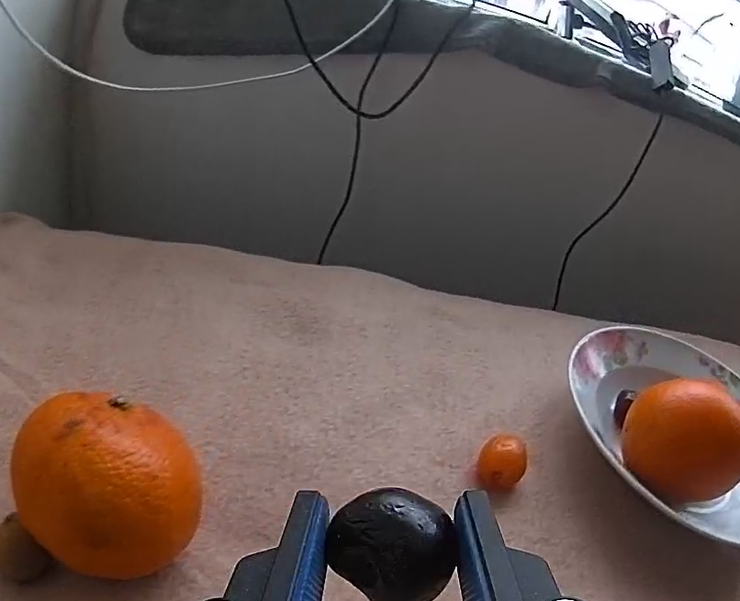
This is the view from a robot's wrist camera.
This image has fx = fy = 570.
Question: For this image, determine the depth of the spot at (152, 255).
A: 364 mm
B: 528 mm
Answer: A

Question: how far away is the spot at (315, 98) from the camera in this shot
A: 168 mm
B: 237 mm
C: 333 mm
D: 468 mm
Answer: D

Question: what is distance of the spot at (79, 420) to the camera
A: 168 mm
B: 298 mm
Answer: A

